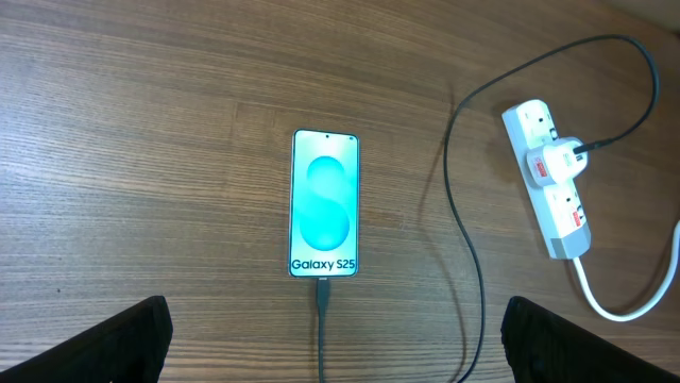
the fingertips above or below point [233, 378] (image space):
Above.
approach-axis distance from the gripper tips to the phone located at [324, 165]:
26 centimeters.
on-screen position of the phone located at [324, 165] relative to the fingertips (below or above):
Above.
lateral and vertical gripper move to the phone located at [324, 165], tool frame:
Left by 2 centimeters; down by 6 centimeters.
